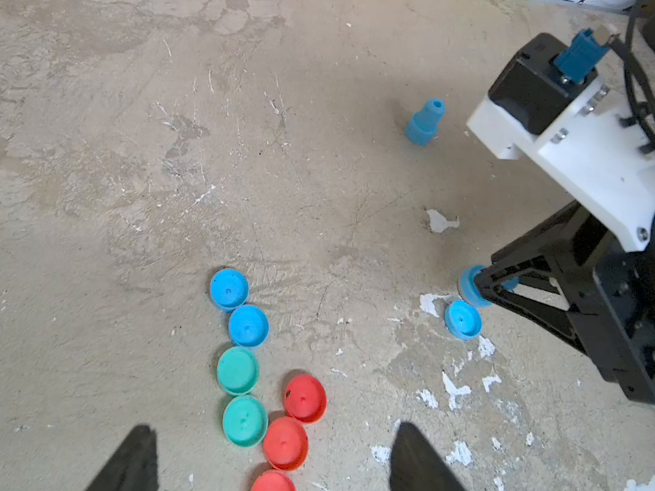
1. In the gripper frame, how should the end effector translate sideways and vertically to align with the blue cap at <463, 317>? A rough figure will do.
It's 14 centimeters to the right and 14 centimeters down.
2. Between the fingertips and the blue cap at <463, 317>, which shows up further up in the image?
The blue cap at <463, 317> is further up in the image.
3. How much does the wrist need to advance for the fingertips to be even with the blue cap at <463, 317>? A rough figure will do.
20 centimeters forward.
